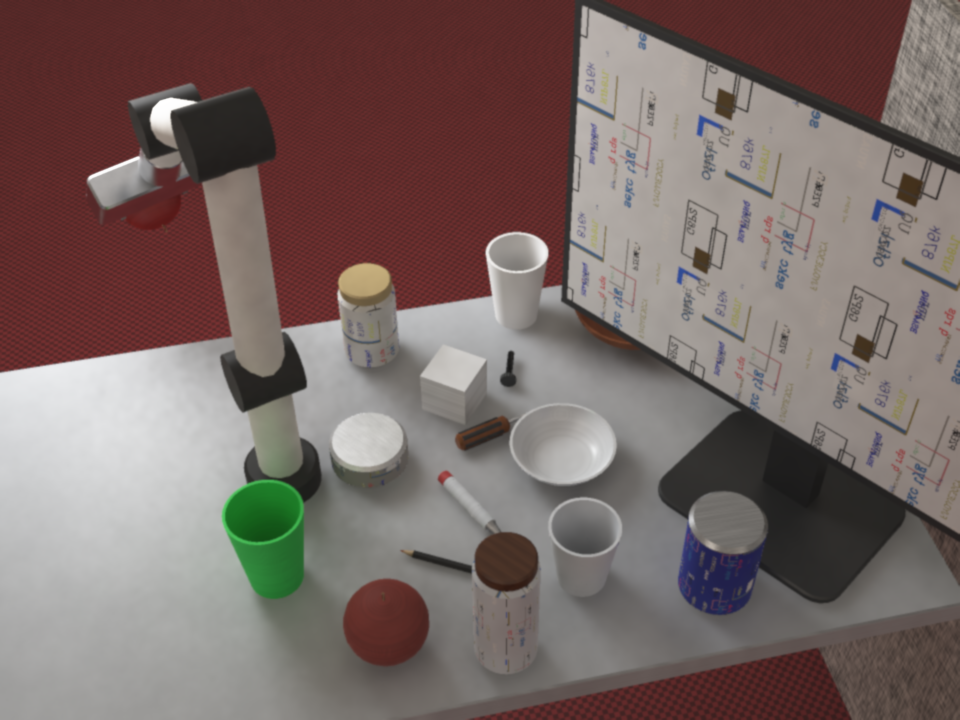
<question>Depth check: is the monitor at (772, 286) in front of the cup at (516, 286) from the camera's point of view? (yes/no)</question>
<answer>Yes.</answer>
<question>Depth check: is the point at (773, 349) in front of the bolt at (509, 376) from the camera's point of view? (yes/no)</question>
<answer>Yes.</answer>
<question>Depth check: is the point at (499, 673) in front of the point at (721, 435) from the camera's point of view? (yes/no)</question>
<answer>Yes.</answer>
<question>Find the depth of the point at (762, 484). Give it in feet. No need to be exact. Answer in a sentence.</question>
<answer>The z-distance from the camera to the point at (762, 484) is 4 feet.</answer>
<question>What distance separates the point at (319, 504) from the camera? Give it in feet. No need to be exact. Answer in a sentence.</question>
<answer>The depth of the point at (319, 504) is 4 feet.</answer>
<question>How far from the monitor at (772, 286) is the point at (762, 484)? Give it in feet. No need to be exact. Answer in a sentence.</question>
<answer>Taking depth into account, the point at (762, 484) and the monitor at (772, 286) are 1 foot apart.</answer>
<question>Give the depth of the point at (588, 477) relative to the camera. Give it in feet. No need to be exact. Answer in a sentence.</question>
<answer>From the lens, the point at (588, 477) is about 4 feet away.</answer>
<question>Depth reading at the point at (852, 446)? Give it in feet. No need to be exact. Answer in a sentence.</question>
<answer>In this image, the depth of the point at (852, 446) is roughly 4 feet.</answer>
